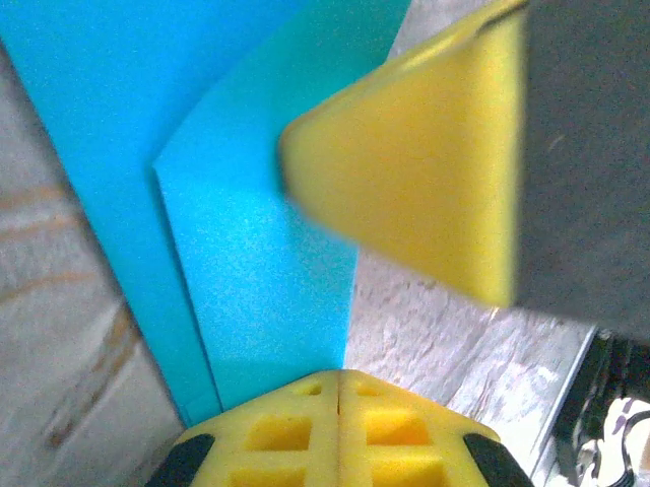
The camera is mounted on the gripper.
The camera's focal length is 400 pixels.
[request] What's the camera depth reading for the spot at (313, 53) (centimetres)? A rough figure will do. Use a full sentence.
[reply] From where the picture was taken, the spot at (313, 53) is about 8 centimetres away.
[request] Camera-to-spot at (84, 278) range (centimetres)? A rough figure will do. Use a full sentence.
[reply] Along the camera's viewing axis, the spot at (84, 278) is 6 centimetres out.
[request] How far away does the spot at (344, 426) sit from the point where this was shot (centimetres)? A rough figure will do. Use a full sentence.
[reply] The spot at (344, 426) has a depth from the camera of 7 centimetres.
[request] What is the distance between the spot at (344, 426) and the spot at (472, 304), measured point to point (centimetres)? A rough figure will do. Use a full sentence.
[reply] The direct distance between the spot at (344, 426) and the spot at (472, 304) works out to 9 centimetres.
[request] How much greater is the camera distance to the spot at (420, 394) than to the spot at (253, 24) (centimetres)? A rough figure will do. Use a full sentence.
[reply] Compared with the spot at (253, 24), the spot at (420, 394) is farther from the lens by 6 centimetres.
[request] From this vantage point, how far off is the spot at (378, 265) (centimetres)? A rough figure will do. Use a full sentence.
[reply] The image puts the spot at (378, 265) at a depth of 10 centimetres.
